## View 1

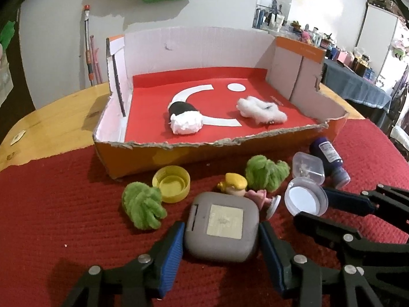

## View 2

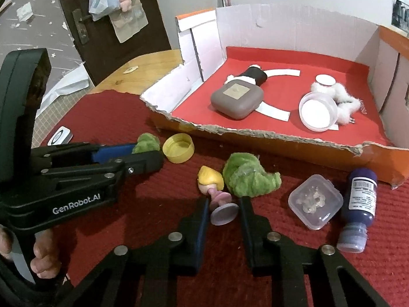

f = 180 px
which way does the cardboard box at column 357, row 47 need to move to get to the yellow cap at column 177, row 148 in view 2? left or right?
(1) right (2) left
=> (2) left
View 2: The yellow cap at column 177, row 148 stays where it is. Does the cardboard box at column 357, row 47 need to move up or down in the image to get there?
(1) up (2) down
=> (2) down
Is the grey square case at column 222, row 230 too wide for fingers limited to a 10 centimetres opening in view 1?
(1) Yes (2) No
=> (2) No
